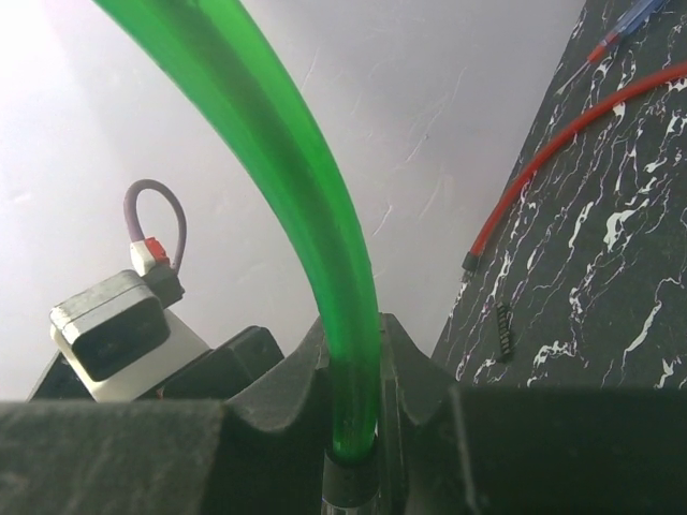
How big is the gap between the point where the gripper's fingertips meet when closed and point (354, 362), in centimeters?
4.9

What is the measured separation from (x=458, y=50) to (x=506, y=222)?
260 mm

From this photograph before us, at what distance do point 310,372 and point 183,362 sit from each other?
162mm

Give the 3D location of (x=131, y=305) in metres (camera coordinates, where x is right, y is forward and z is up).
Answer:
(-0.097, 0.217, -0.022)

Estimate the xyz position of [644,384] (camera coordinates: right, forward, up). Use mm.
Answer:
(235, 348, -99)

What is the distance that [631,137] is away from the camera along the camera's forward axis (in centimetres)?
44.4

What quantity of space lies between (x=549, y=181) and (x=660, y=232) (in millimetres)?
204

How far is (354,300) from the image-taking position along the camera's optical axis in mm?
92

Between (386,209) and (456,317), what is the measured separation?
0.200 m

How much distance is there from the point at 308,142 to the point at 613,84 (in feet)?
1.797

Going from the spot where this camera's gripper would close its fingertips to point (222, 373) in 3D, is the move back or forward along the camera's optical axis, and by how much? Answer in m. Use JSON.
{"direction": "forward", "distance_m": 0.079}

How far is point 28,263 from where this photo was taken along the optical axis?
0.729m

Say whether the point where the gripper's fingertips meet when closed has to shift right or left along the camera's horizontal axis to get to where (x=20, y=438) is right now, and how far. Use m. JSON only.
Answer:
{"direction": "left", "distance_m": 0.027}

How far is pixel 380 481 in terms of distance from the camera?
11.2cm

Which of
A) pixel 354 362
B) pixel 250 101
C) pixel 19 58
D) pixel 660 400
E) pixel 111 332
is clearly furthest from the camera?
pixel 19 58

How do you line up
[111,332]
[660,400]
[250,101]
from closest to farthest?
[660,400] < [250,101] < [111,332]

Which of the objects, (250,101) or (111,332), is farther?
(111,332)

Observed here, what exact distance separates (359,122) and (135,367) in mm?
541

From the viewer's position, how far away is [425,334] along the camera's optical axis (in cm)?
81.7

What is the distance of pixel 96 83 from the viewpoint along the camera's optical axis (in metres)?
0.654

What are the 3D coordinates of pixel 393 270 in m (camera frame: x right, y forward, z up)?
(0.084, 0.774, -0.023)

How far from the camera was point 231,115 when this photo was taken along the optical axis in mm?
68

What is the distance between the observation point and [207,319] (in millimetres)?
779

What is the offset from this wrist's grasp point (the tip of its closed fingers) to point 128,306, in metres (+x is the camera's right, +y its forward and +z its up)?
(-0.103, 0.068, -0.002)

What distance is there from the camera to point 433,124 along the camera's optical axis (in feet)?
2.301

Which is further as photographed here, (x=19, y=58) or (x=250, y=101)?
(x=19, y=58)
